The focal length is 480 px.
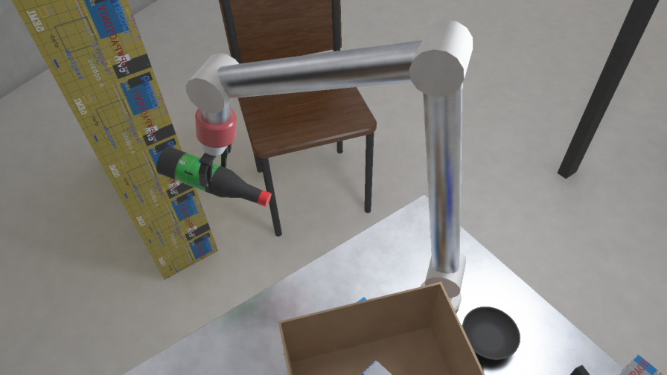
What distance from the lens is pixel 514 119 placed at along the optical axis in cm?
235.6

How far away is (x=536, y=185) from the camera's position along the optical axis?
2054mm

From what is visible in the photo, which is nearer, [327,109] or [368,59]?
[368,59]

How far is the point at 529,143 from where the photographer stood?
223.3 centimetres

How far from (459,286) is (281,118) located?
3.267 feet

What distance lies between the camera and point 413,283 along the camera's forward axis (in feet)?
3.485

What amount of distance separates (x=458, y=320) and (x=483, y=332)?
19.6 centimetres

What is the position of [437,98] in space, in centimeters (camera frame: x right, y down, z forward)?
(13.6, -11.7, 63.0)

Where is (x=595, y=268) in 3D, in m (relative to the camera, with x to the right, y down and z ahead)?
(0.965, 0.298, 1.767)

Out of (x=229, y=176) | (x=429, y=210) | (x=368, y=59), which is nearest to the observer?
(x=368, y=59)

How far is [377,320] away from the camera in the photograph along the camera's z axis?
907mm

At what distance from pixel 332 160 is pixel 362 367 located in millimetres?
1356

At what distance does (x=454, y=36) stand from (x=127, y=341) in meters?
1.522

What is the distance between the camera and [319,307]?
3.380 feet

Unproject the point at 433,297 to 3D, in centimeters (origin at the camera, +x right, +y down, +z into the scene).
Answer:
(18.8, 20.7, 89.8)

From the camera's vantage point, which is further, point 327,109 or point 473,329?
point 327,109

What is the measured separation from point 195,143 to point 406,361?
169.1 centimetres

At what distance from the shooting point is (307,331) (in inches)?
34.22

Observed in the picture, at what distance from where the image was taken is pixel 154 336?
1642 millimetres

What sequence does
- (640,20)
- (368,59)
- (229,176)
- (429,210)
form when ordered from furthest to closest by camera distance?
(640,20) > (229,176) > (429,210) > (368,59)

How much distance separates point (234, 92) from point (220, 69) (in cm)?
4.3

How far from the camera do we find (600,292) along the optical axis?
169.8 centimetres
